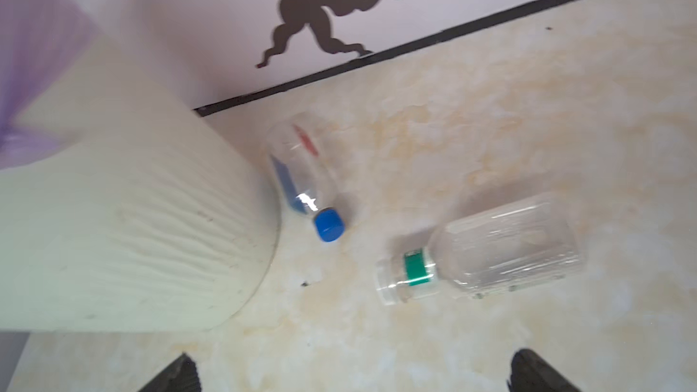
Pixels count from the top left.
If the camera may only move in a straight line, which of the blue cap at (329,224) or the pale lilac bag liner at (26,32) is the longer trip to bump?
the blue cap
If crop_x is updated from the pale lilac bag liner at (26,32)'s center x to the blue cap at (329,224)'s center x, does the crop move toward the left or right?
right
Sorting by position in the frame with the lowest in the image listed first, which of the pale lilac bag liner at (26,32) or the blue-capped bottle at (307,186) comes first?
the blue-capped bottle
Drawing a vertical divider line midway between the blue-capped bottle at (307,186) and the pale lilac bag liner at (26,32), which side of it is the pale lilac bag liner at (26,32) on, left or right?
left
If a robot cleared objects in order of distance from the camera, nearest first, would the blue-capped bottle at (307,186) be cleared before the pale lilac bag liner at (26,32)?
no
